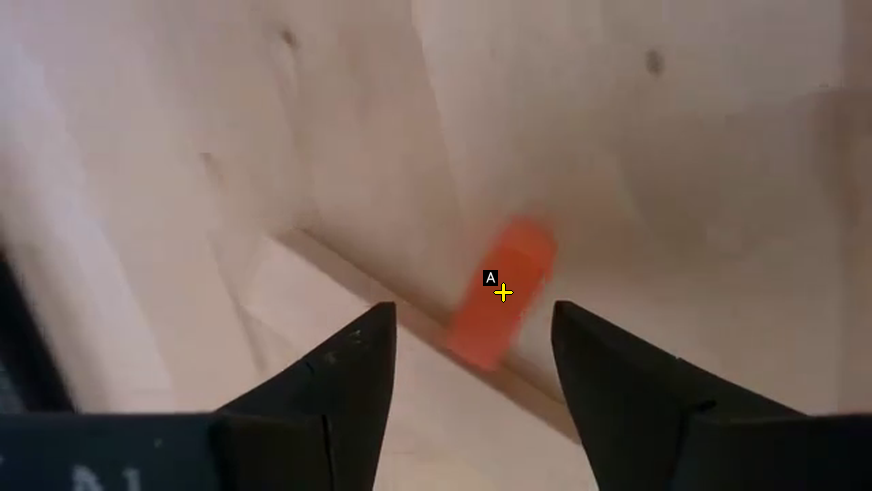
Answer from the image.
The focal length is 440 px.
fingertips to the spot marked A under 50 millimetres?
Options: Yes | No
Yes
